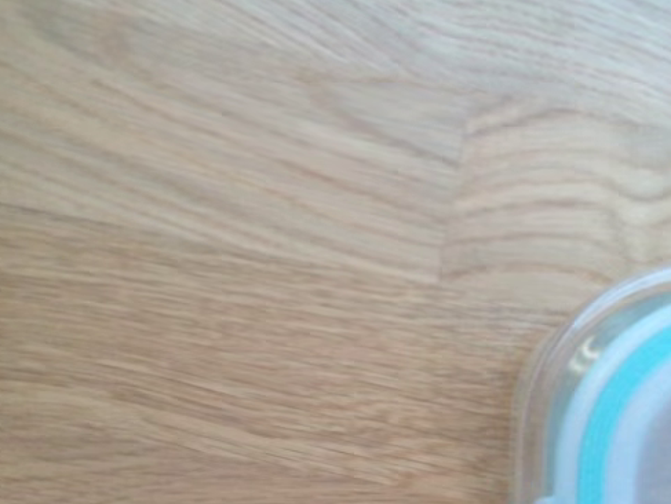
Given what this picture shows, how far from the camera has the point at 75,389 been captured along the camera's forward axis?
0.648ft

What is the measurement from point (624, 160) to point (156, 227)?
0.390ft

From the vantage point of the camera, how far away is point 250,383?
0.202 m

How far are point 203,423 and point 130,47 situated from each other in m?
0.093

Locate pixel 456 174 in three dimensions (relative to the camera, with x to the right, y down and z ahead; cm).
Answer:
(3.0, -2.0, 20.8)

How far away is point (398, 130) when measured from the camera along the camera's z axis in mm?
206

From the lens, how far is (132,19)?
0.201 m

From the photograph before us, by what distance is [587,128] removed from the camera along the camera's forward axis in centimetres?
21.1

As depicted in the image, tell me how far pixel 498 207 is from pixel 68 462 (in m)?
0.121

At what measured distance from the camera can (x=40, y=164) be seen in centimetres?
19.8

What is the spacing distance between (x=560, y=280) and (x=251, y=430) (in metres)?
0.085

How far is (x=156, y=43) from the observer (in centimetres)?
20.1

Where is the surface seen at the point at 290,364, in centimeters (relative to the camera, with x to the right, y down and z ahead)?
(-1.1, 2.8, 20.3)

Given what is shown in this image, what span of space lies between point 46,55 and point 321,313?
91mm

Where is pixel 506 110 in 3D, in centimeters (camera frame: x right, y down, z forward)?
(4.3, -3.6, 20.9)

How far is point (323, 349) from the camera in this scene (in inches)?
8.01

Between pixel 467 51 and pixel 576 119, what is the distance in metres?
0.033

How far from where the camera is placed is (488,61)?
0.209 meters
